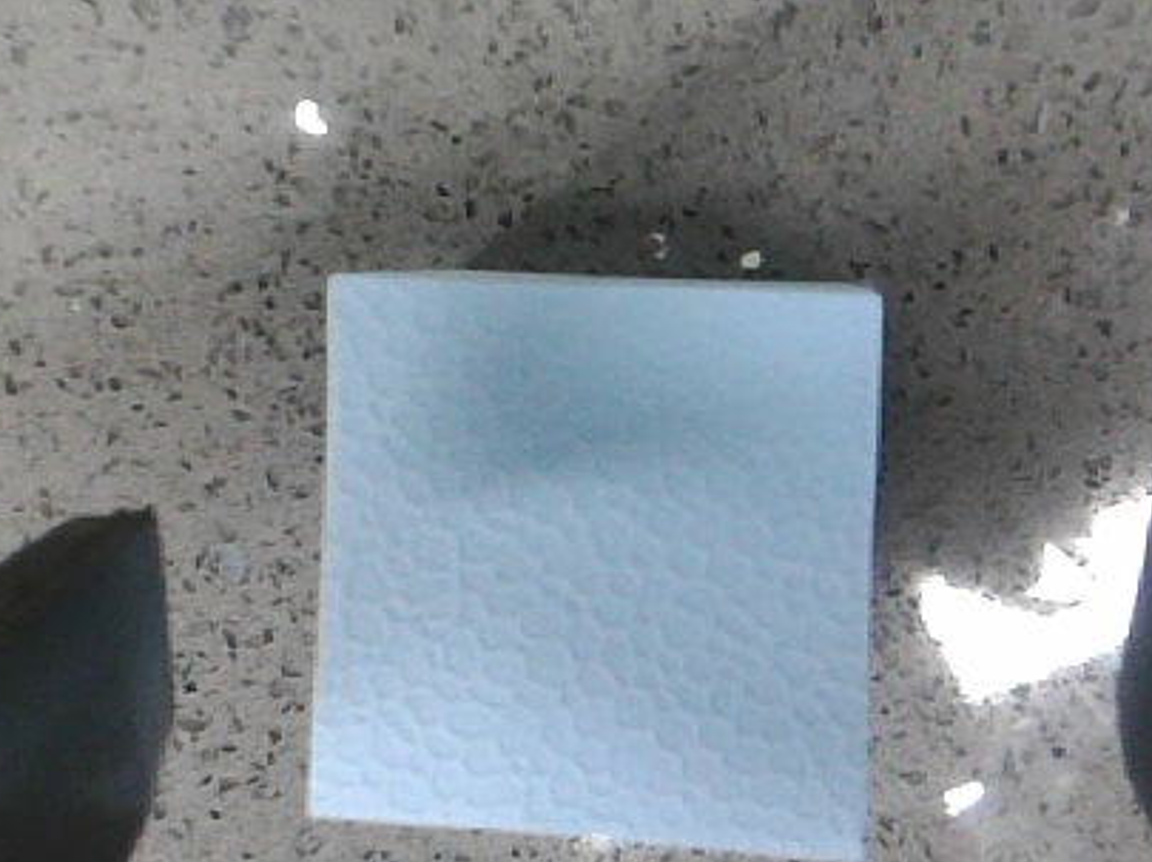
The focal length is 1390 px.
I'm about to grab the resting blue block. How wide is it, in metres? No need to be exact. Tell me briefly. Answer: Just about 0.06m.
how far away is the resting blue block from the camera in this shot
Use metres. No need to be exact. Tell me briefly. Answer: It's roughly 0.15m from the lens.
